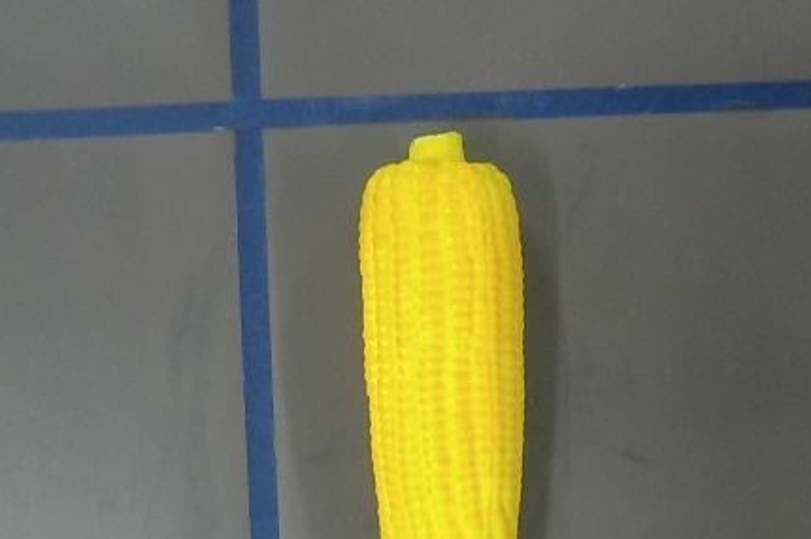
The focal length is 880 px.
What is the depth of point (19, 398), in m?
0.30
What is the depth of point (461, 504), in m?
0.26
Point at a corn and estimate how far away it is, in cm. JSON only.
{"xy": [442, 283], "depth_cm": 25.8}
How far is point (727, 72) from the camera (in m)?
0.30
